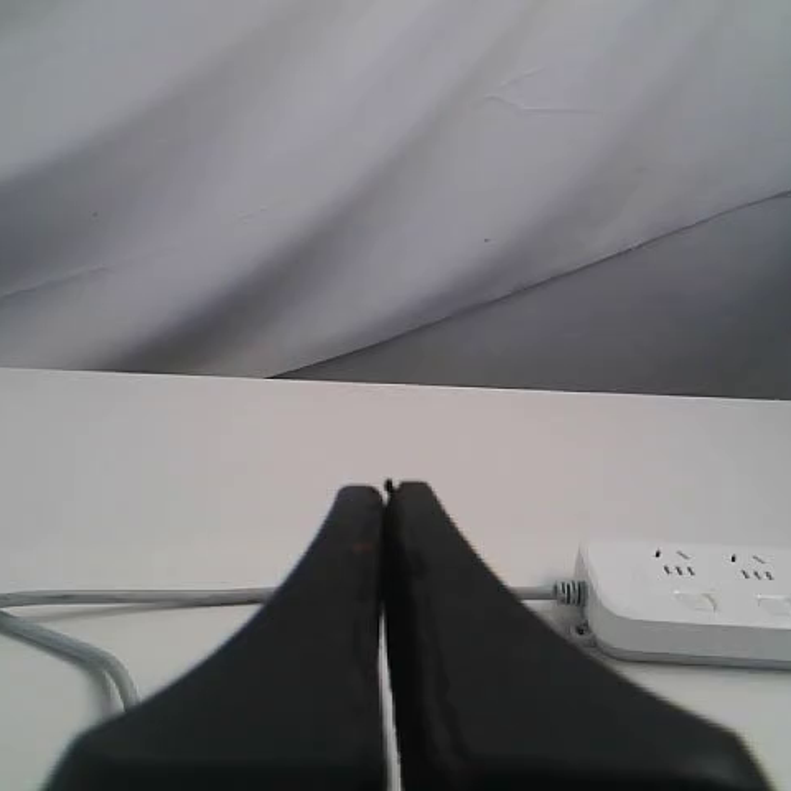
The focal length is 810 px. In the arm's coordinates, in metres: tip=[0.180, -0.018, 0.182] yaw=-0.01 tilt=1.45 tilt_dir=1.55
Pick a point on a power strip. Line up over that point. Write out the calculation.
Power strip: pixel (750, 608)
Where the gripper would land: below the picture
Error right in the picture ≈ 0.204 m
Error up in the picture ≈ 0.215 m
Picture right, in the arm's axes = (cos(yaw), sin(yaw)) = (cos(-0.01), sin(-0.01)) = (1.000, -0.010)
Picture up, in the arm's axes = (-sin(yaw), cos(yaw)) = (0.010, 1.000)
Move = error right * picture right + error up * picture up = 0.204 * (1.000, -0.010) + 0.215 * (0.010, 1.000) = (0.206, 0.213) m
New position = tip + move = (0.180, -0.018) + (0.206, 0.213) = (0.386, 0.195) m
Distance to move = sqrt(0.206^2 + 0.213^2) = 0.296 m
Lined up before moving (within 0.02 m)? 0.296 >= 0.02, so no
